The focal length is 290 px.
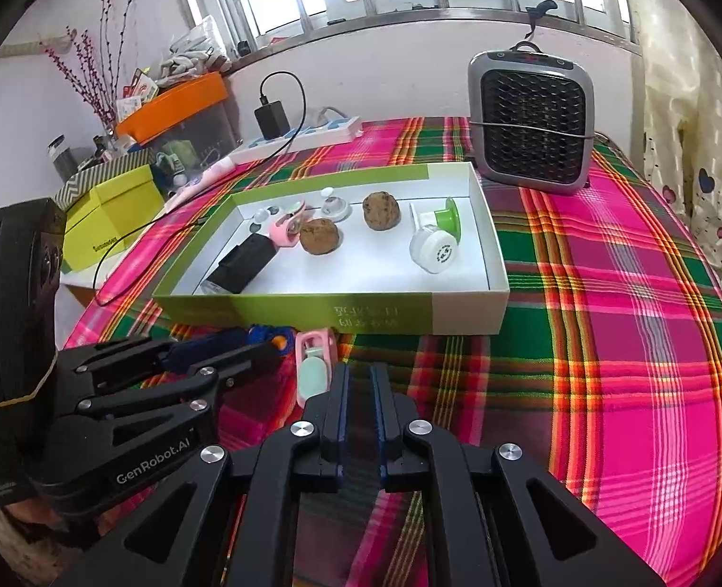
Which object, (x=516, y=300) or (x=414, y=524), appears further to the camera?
(x=516, y=300)

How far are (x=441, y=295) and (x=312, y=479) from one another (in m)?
0.10

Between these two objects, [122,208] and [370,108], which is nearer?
[122,208]

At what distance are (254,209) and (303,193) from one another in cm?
6.2

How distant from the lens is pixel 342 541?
93 millimetres

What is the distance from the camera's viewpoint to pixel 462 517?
0.04 metres

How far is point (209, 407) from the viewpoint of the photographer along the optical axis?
0.09 meters

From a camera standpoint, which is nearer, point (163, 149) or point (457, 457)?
point (457, 457)

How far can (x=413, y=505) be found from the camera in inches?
3.93

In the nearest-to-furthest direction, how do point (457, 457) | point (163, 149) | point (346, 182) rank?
point (457, 457) < point (346, 182) < point (163, 149)

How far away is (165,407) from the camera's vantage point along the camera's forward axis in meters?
0.09

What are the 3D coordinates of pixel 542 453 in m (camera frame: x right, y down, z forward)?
(0.083, 0.072, 0.099)

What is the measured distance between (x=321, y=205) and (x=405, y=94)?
39.3 cm

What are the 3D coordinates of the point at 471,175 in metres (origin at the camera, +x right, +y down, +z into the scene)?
(0.089, -0.094, 0.209)

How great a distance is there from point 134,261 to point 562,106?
0.53 metres

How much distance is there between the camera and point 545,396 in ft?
0.38

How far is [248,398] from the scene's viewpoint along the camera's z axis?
6.03 inches

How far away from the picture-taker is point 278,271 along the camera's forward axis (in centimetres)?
22.3

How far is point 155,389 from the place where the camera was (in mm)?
92

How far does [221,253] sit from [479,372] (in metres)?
0.25

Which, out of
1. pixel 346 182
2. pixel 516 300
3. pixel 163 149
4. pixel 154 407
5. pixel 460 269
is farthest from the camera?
pixel 163 149

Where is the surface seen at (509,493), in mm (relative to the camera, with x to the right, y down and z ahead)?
(35, 47, 50)

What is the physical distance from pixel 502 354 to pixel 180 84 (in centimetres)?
66.6
